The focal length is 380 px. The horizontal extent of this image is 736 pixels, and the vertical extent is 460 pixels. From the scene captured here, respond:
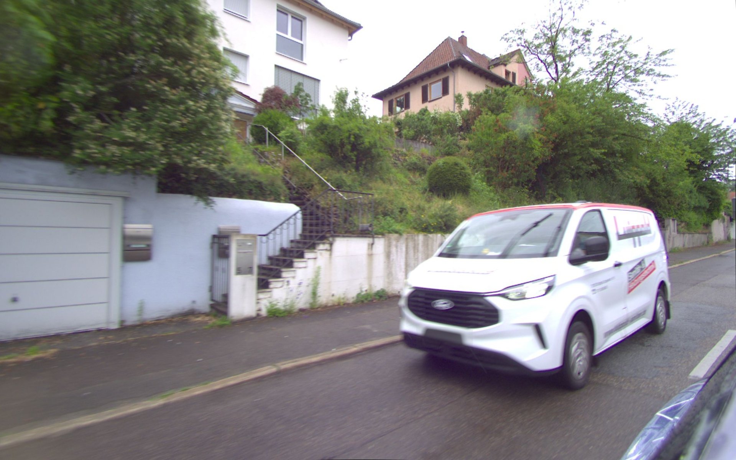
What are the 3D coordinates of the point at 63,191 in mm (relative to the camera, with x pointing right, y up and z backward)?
(-4668, 516, -5917)

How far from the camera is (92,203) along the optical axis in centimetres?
618

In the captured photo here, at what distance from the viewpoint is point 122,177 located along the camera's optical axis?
6.55 meters

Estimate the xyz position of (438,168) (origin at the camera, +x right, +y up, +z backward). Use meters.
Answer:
(2.49, 1.80, -12.52)

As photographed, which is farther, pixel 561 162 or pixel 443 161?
pixel 561 162

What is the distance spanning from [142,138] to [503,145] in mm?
13667

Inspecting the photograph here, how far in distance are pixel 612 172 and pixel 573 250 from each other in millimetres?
22232

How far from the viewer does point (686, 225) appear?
90.2 ft

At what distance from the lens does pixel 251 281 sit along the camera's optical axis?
6.70 metres

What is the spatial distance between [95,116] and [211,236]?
2.66 metres

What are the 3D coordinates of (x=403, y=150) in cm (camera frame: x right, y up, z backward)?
(159, 286, -1514)

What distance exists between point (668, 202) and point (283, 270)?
28820 millimetres

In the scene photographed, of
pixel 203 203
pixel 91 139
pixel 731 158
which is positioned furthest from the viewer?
pixel 731 158

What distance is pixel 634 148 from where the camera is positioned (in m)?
22.6

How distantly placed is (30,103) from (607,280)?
7723mm

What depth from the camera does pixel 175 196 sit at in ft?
23.4

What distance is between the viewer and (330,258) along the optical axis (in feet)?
25.7

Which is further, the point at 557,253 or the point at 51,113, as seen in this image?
the point at 51,113

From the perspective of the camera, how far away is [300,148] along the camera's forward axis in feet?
44.6

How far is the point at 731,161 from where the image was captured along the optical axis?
32282 millimetres

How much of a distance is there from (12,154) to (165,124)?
2194mm

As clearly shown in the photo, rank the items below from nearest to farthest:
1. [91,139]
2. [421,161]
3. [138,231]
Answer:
1. [91,139]
2. [138,231]
3. [421,161]

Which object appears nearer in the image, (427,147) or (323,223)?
(323,223)
